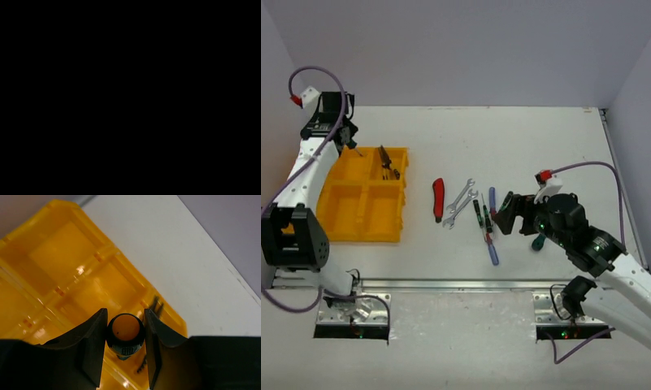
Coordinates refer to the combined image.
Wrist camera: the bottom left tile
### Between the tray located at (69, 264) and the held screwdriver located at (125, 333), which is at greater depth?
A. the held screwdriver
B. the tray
B. the tray

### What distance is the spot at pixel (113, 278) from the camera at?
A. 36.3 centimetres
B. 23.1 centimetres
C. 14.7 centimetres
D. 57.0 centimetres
A. 36.3 centimetres

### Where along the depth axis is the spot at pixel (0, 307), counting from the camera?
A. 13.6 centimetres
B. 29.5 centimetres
B. 29.5 centimetres

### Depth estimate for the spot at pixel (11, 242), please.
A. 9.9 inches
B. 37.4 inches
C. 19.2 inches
A. 9.9 inches

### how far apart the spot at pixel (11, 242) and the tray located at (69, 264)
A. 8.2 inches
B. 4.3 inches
B. 4.3 inches

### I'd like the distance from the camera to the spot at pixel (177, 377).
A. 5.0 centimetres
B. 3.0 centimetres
A. 5.0 centimetres

